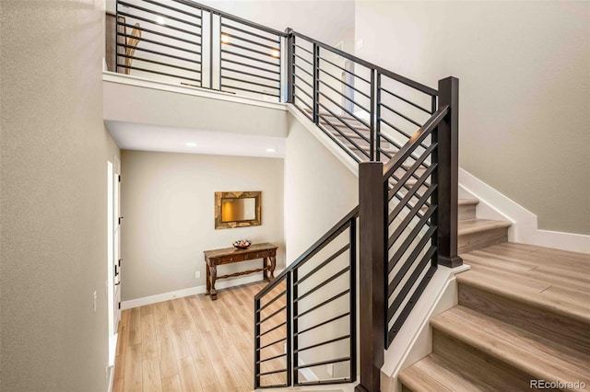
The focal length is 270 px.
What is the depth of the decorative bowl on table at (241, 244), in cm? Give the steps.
Edge pixels: (232, 244), (251, 244)
True size ≈ 37.2 cm
Apparent size = 251 − 232 = 19 px
Distance = focal length × true size ÷ apparent size = 270 × 37.2 ÷ 19 = 528.6 cm
